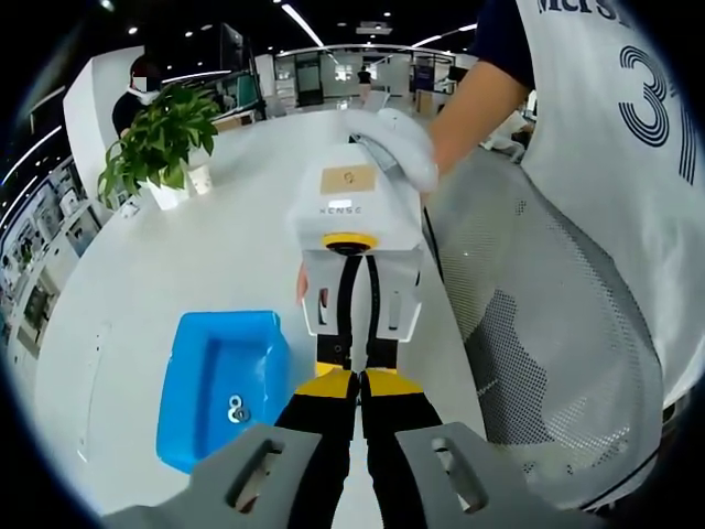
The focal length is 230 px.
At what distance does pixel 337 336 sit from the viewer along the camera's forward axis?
0.160m

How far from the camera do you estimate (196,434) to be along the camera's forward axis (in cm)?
14.9

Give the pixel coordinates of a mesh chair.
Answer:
(551, 364)

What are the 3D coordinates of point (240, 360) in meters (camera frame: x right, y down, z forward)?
(-0.128, 0.104, 0.219)

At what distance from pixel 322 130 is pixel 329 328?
38.23 inches

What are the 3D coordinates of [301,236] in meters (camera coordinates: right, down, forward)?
(-0.027, -0.015, 0.112)

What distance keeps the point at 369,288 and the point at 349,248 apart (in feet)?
0.587

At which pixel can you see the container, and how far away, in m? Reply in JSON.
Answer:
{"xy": [208, 343], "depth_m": 0.226}

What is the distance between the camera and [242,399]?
0.616 ft

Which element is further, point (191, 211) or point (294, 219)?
point (191, 211)

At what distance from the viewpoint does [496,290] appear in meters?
0.247

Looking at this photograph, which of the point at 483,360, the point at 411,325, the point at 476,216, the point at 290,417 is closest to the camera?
the point at 290,417

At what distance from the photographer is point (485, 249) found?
0.885 ft

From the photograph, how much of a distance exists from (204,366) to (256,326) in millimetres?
92

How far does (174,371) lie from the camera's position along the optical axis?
0.161 meters

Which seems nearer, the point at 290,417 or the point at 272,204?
the point at 290,417

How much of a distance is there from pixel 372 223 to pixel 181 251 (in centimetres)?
43.2

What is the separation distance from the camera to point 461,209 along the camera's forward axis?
1.016 ft

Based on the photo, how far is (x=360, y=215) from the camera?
9.9 cm
